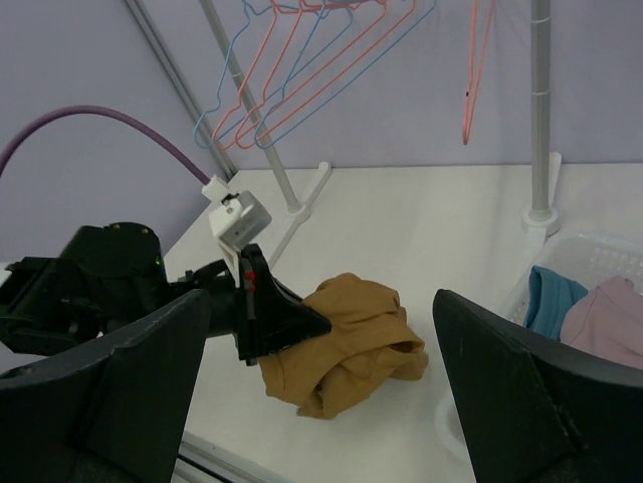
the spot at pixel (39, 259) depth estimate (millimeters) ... 343
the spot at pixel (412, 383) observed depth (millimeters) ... 565
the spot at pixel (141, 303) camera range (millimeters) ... 294
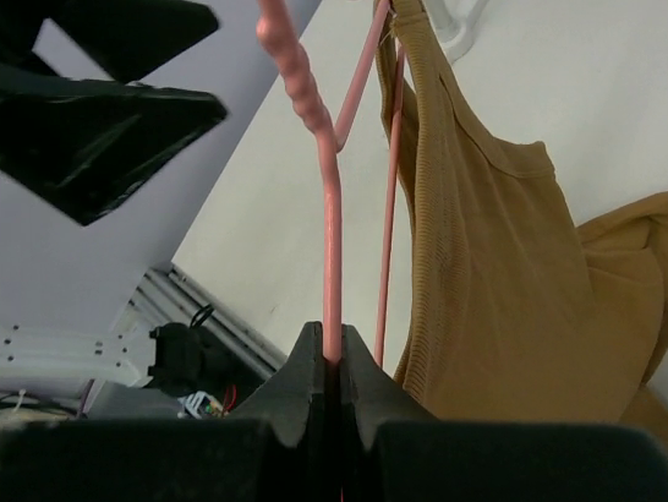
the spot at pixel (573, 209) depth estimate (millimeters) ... 530
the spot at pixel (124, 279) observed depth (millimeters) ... 898
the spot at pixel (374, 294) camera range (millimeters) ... 631
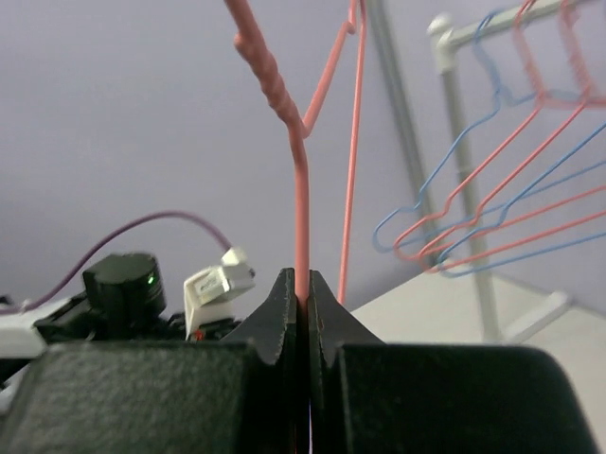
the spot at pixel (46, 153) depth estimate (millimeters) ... 663
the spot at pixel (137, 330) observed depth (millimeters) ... 353
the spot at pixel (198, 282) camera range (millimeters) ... 334
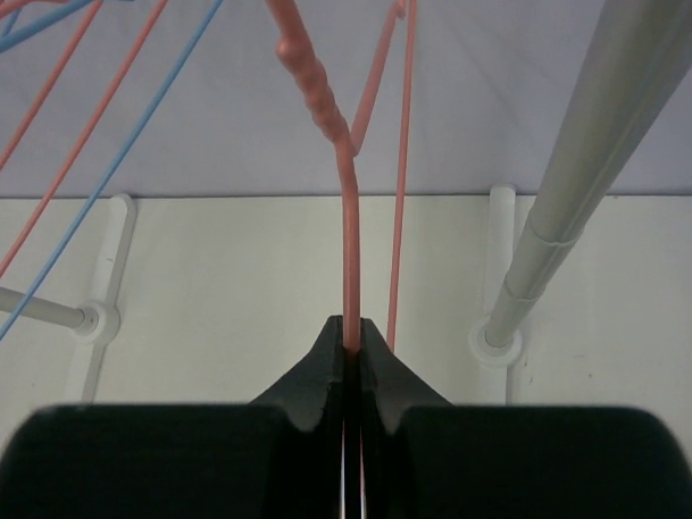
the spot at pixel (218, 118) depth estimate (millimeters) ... 459
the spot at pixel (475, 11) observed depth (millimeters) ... 307
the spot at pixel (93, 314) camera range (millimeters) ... 580
